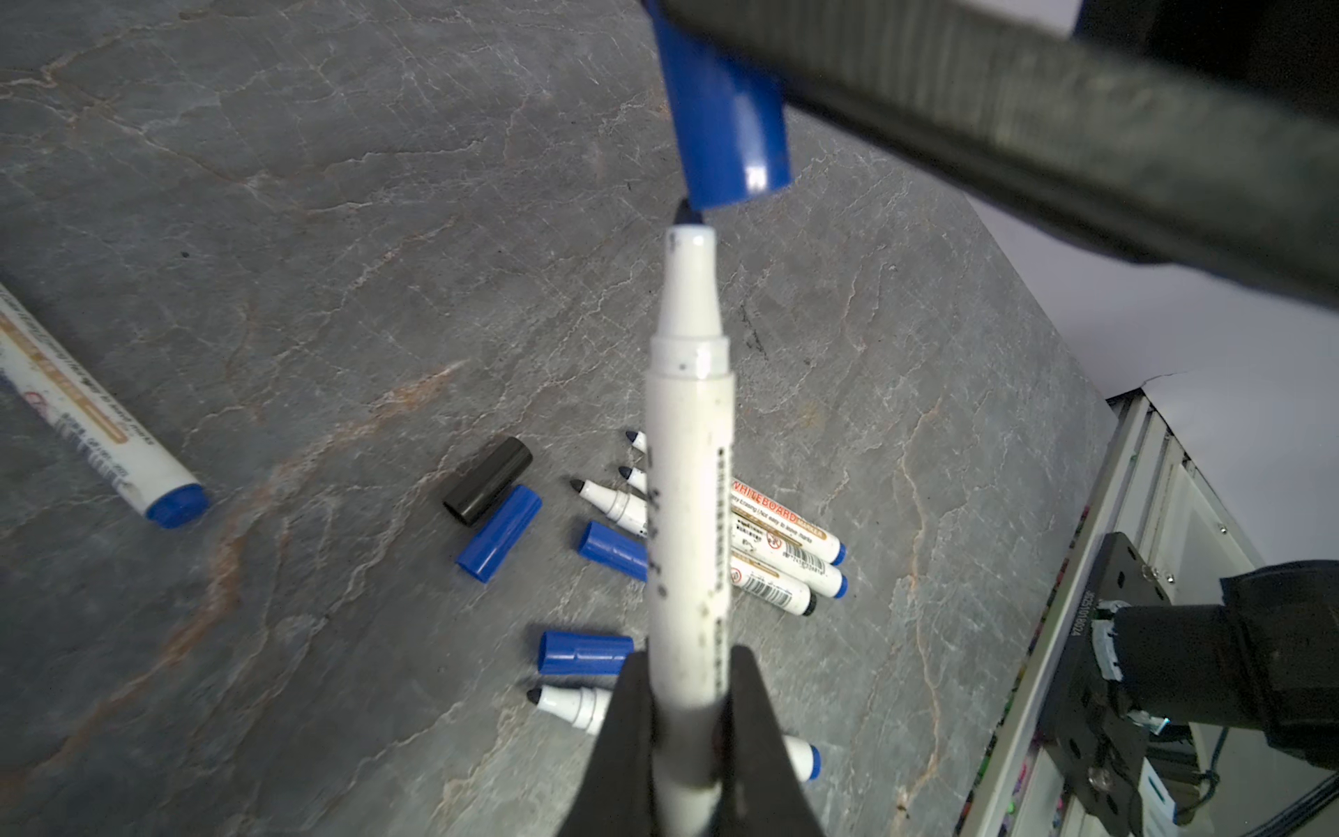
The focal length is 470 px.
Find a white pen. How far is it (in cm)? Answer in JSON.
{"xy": [690, 381], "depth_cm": 5.9}
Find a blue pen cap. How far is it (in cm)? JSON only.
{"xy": [722, 94], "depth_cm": 5.3}
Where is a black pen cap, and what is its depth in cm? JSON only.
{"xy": [481, 486], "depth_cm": 17.5}
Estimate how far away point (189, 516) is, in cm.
14.4
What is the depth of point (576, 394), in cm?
21.7
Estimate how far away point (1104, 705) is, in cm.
29.2
